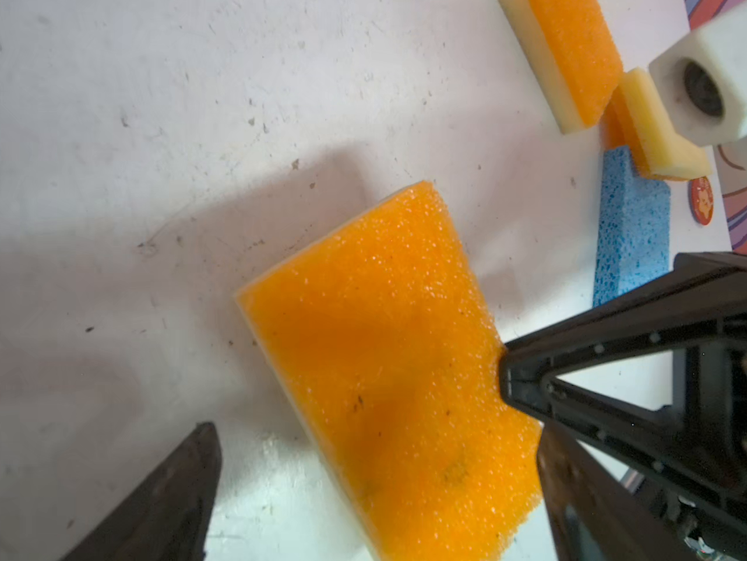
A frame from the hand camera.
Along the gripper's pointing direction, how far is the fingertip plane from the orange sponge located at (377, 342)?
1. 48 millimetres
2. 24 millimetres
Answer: 2
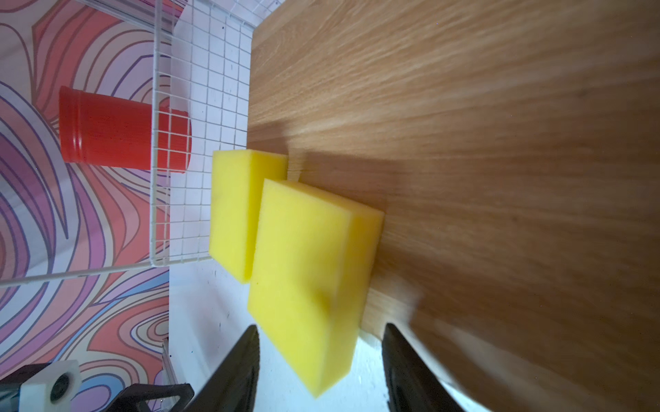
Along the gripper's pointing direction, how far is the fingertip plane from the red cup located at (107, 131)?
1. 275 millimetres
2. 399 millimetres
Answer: 1
